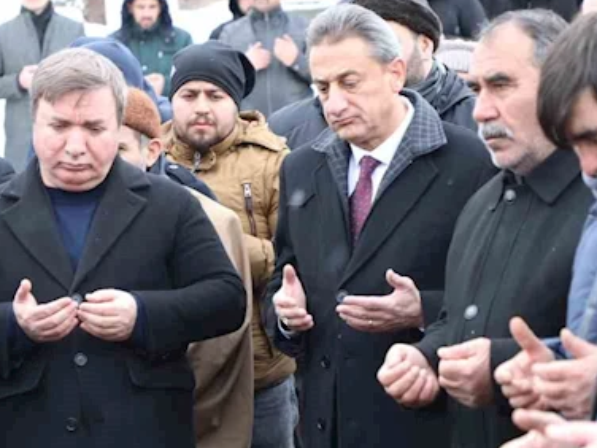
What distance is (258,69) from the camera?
10748 millimetres

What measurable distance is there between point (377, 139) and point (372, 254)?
0.37m

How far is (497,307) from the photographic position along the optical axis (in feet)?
14.3

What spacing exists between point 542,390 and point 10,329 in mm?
1900

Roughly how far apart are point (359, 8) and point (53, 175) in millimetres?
1084

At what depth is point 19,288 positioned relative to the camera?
481 cm

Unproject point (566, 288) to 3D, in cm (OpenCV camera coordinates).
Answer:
(67, 16, 428)

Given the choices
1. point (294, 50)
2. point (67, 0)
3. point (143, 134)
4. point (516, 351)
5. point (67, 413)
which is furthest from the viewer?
point (67, 0)

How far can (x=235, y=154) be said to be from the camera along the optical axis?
700 cm

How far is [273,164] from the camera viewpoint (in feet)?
22.8

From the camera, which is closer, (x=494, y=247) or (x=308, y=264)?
(x=494, y=247)

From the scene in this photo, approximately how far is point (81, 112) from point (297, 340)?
3.26 ft

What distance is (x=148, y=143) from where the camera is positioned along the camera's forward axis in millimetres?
6255

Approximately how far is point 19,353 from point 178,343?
466 mm

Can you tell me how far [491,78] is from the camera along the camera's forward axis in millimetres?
4486

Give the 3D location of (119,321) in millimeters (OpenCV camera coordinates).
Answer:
(-506, 277, 4821)

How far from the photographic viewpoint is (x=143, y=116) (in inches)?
244

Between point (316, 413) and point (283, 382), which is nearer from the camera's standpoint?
point (316, 413)

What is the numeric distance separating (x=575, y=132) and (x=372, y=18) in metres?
1.72

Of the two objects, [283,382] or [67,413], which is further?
[283,382]

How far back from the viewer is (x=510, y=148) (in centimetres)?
446

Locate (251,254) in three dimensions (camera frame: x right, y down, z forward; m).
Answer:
(-0.18, 0.12, 6.43)

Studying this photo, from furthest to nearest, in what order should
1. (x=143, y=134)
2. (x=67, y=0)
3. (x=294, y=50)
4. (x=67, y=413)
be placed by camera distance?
(x=67, y=0), (x=294, y=50), (x=143, y=134), (x=67, y=413)
